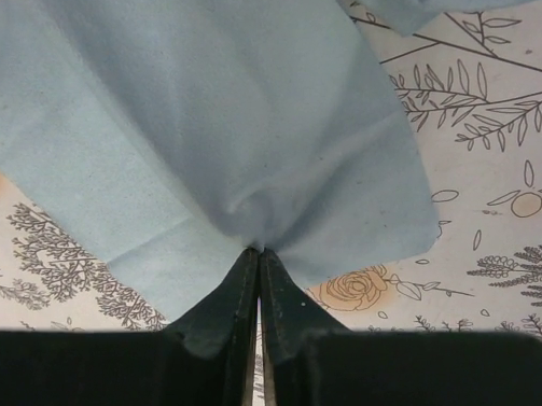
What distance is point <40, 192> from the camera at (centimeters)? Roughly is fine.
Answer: 15 cm
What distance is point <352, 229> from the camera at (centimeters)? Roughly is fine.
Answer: 14 cm
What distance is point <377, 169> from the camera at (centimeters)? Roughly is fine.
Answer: 13 cm
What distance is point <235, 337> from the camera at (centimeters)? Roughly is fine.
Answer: 7 cm
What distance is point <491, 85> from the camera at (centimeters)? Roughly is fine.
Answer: 11 cm
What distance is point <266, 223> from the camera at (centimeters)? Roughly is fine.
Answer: 14 cm
